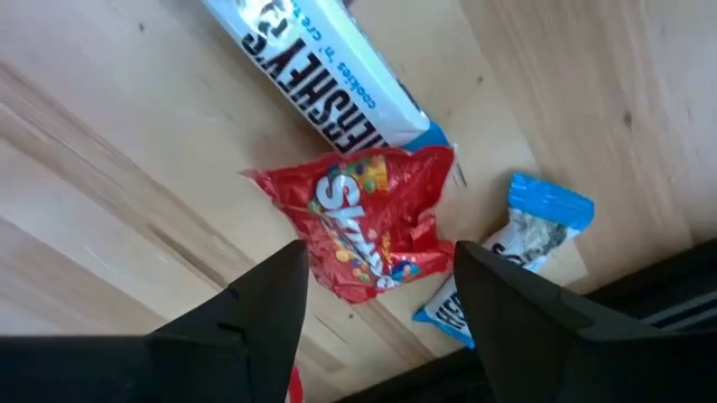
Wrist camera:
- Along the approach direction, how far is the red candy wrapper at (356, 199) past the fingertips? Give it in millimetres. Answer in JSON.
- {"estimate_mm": 12}
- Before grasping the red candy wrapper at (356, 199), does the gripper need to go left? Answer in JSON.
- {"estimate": true}
